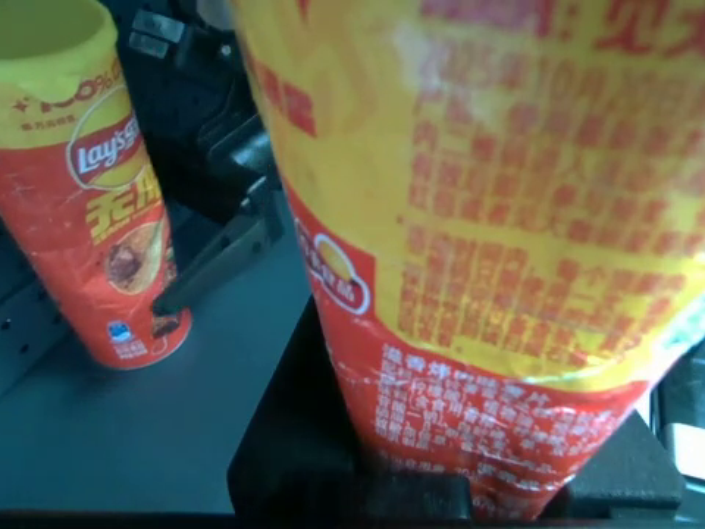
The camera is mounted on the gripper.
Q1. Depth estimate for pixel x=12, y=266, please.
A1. about 31.1 centimeters

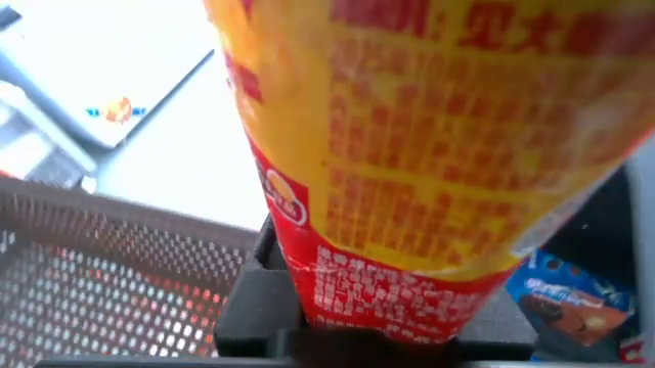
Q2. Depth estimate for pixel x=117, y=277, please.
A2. about 33.5 centimeters

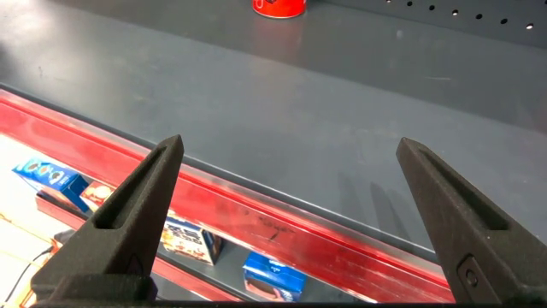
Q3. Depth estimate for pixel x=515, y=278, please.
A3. about 6.3 centimeters

